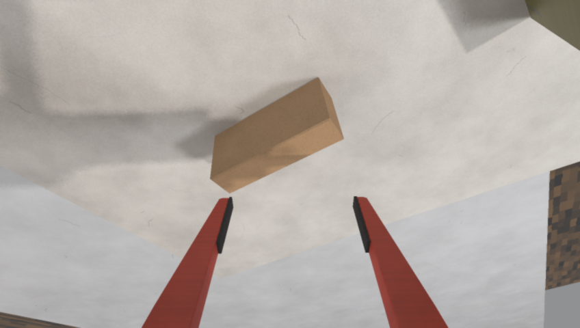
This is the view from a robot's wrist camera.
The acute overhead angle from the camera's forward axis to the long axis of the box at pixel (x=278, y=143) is 63°.
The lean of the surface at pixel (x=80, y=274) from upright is 90°.
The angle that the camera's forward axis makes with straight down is 48°.
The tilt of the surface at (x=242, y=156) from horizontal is 90°.
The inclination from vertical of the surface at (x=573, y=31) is 0°.
